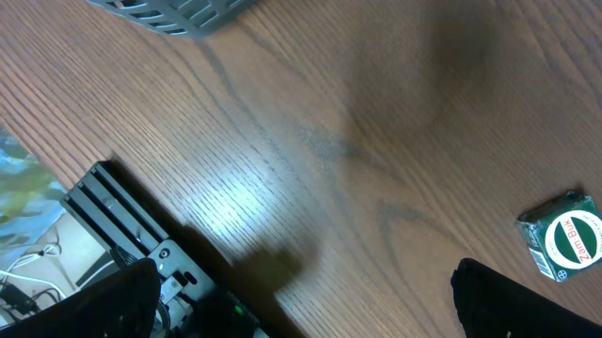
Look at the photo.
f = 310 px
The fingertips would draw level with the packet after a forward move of 6 inches.
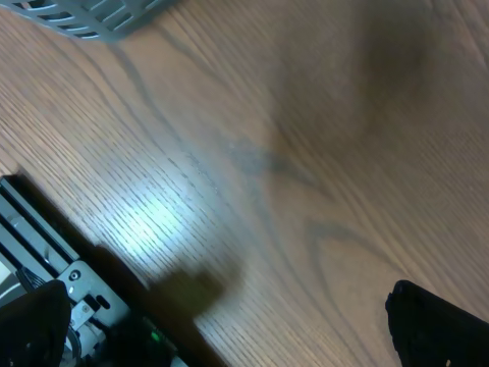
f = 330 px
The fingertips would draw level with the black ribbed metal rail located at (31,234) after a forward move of 7 inches.
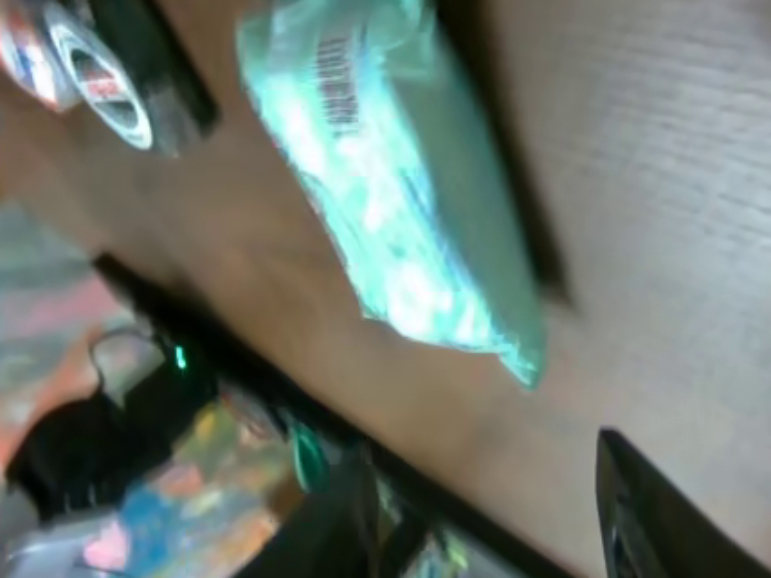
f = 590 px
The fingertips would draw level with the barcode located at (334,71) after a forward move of 3 inches.
